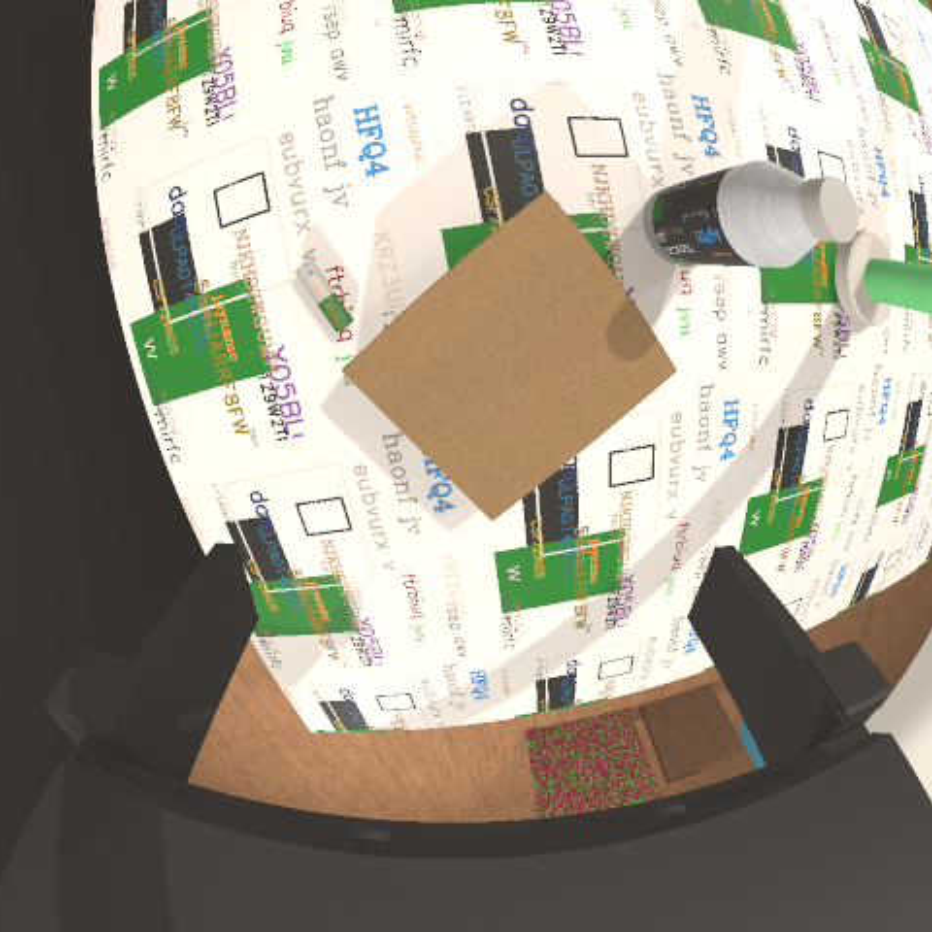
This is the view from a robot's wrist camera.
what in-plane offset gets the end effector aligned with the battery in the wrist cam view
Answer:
left: 8.7 cm, up: 5.8 cm
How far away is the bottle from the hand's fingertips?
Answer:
20.7 cm
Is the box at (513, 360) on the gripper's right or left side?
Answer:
right
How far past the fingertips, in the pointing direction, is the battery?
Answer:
20.2 cm
